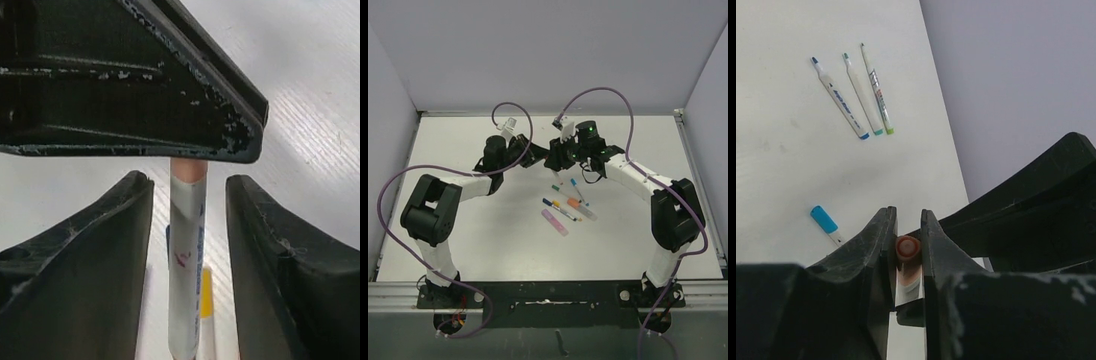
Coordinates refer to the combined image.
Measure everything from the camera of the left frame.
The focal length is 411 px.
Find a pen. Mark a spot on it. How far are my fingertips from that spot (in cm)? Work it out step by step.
Where the fingertips would meet: pixel (188, 183), depth ≈ 14.9 cm
Pen: pixel (186, 270), depth ≈ 14.7 cm
Ahead = object depth − fingertip depth = 14.7 − 14.9 = -0.2 cm
Right of the fingertips ≈ -0.1 cm
Down from the fingertips ≈ 3.1 cm
Distance = √(ahead² + right² + down²) = √((-0.2)² + (-0.1)² + 3.1²) = 3.1 cm
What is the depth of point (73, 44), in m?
0.11
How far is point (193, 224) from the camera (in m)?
0.14
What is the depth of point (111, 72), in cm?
11.2
